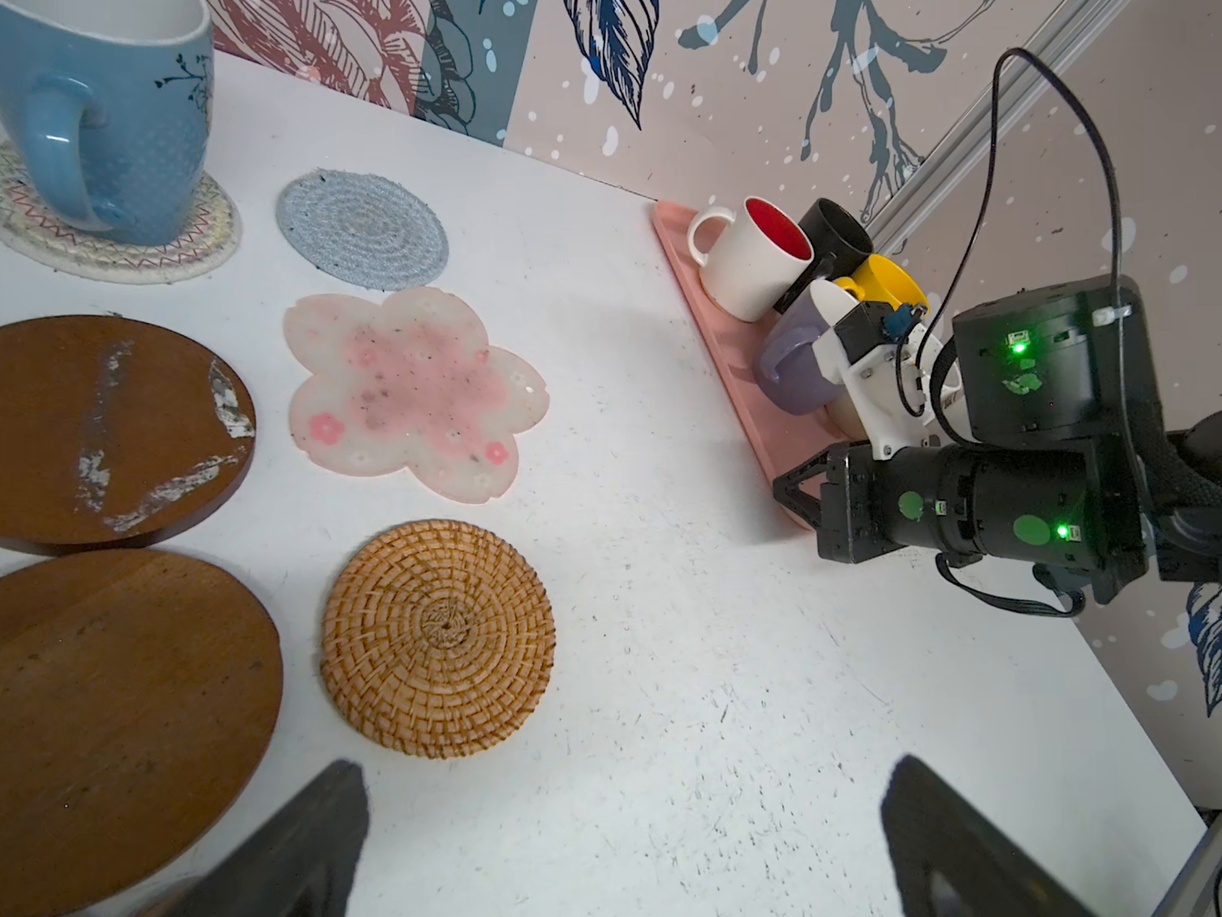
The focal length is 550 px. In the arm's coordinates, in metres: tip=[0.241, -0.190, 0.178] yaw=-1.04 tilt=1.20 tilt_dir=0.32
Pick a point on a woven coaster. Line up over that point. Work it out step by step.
Woven coaster: pixel (438, 628)
Where the gripper would land: (408, 877)
Offset right in the picture ~ -0.008 m, after correcting for the viewing angle (in raw pixels, the point is right of the landing spot)
Offset up in the picture ~ 0.089 m
Picture right, in the arm's axes = (cos(yaw), sin(yaw)) = (cos(-1.04), sin(-1.04)) = (0.506, -0.862)
Picture up, in the arm's axes = (-sin(yaw), cos(yaw)) = (0.862, 0.506)
Move = offset right * picture right + offset up * picture up = -0.008 * (0.506, -0.862) + 0.089 * (0.862, 0.506) = (0.073, 0.052) m
Goal = tip + move = (0.241, -0.190) + (0.073, 0.052) = (0.314, -0.138) m
Distance to move = sqrt(0.073**2 + 0.052**2) = 0.090 m
Lined up before the move (within 0.02 m)? 0.090 >= 0.02, so no
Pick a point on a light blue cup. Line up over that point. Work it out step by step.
Light blue cup: pixel (92, 66)
Where the gripper would land: (408, 877)
Offset right in the picture ~ -0.190 m
Offset up in the picture ~ 0.225 m
Picture right, in the arm's axes = (cos(yaw), sin(yaw)) = (cos(-1.04), sin(-1.04)) = (0.506, -0.862)
Picture up, in the arm's axes = (-sin(yaw), cos(yaw)) = (0.862, 0.506)
Move = offset right * picture right + offset up * picture up = -0.190 * (0.506, -0.862) + 0.225 * (0.862, 0.506) = (0.098, 0.278) m
Goal = tip + move = (0.241, -0.190) + (0.098, 0.278) = (0.339, 0.088) m
Distance to move = sqrt(0.098**2 + 0.278**2) = 0.295 m
Lined up before the move (within 0.02 m)? 0.295 >= 0.02, so no
